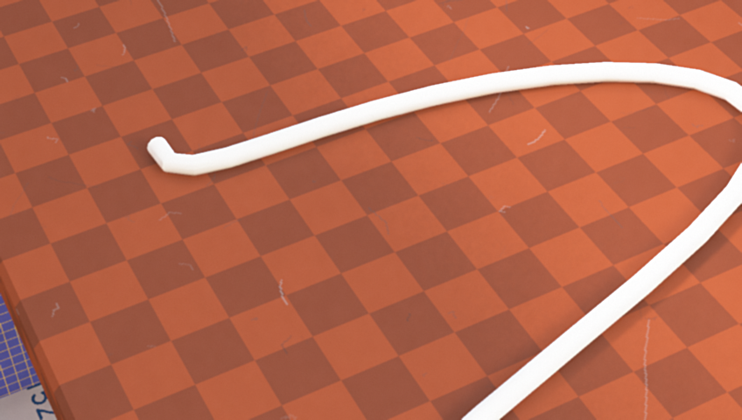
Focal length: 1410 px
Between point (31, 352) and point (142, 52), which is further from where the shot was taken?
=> Point (142, 52).
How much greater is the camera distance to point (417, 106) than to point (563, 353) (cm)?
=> 7.5 centimetres.
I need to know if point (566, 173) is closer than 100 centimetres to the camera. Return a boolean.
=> True
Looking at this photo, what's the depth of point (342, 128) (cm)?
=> 43.3 centimetres.
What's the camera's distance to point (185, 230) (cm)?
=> 40.7 centimetres.
